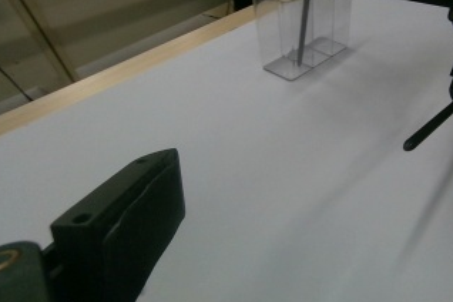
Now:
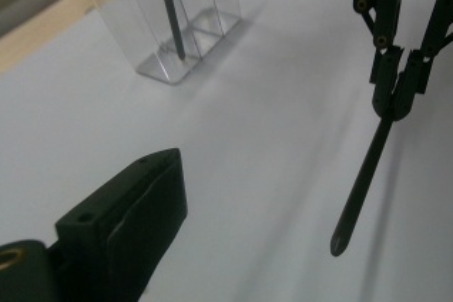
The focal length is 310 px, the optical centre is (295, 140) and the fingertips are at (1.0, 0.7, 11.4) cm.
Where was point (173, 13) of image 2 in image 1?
[303, 31]
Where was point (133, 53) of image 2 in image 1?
[267, 54]
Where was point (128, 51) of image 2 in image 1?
[264, 52]
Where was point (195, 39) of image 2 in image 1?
[312, 54]
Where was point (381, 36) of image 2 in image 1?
out of view
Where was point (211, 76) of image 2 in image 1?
[318, 80]
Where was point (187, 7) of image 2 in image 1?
[314, 30]
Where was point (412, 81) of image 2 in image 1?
out of view
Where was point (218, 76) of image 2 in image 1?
[323, 81]
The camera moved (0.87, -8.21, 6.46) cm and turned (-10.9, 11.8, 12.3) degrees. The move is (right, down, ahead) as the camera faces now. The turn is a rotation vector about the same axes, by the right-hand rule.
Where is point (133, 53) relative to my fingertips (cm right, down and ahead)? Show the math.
Same point in image 1: (267, 54)
Lens distortion: small
With the camera's turn undone = (267, 54) rotated by (10.9, -11.8, -12.3) degrees = (169, -3)
Parallax in y = -3 - 53 = -56 px
Pixels from centre = -3 - 140 = -143 px
Depth = (focal length × move down - pixels from centre × move ahead) / parallax = (310 × (-8.21) - (-143) × 6.46) / (-56) = (-2545.1 - (-923.78)) / (-56) = -1621.32 / (-56) = 29.0 cm
Right of the camera ≈ -15.3 cm
Down from the camera ≈ -8.2 cm
Offset = (right, down, depth) - fingertips = (-15.3, -8.2, 29.0) - (1.0, 0.7, 11.4) = (-16.3, -8.9, 17.6) cm
Between the fingers? no
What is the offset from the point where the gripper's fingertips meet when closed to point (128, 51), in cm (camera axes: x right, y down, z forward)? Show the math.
Same point in image 1: (264, 52)
Lens distortion: small
With the camera's turn undone = (264, 52) rotated by (10.9, -11.8, -12.3) degrees = (165, -5)
Parallax in y = -5 - 51 = -56 px
Pixels from centre = -5 - 140 = -145 px
Depth = (focal length × move down - pixels from centre × move ahead) / parallax = (310 × (-8.21) - (-145) × 6.46) / (-56) = (-2545.1 - (-936.7)) / (-56) = -1608.4 / (-56) = 28.7 cm
Right of the camera = (x - centre x) × depth / focal length = (128 - 295) × 28.7 / 310 = -15.5 cm
Down from the camera = (y - centre y) × depth / focal length = (51 - 140) × 28.7 / 310 = -8.2 cm
Offset = (right, down, depth) - fingertips = (-15.5, -8.2, 28.7) - (1.0, 0.7, 11.4) = (-16.5, -8.9, 17.3) cm
Between the fingers? no
